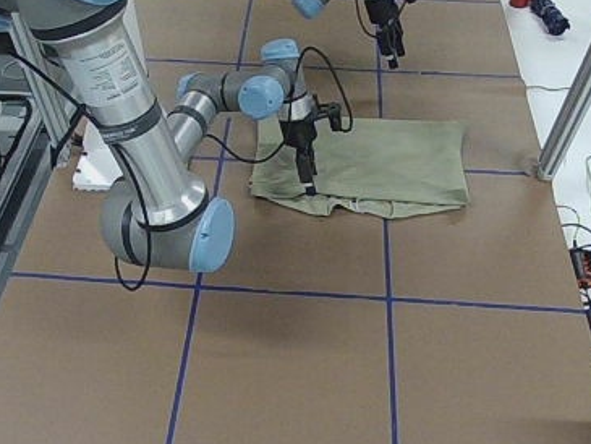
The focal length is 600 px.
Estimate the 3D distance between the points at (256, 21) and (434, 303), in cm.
114.1
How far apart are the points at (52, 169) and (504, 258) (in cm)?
107.4
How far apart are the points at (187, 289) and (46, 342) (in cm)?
29.7
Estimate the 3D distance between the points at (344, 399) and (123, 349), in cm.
43.6
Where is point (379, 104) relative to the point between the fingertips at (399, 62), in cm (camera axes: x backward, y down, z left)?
-6.4, 8.8, 4.0
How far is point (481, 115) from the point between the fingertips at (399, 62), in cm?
26.1
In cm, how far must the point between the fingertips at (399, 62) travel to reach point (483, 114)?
26.4
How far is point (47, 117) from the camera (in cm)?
138.0
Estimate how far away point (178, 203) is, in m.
0.85
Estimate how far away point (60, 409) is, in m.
1.09
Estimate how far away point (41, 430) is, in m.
1.07
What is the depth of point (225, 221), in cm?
92.0
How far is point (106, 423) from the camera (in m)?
1.08
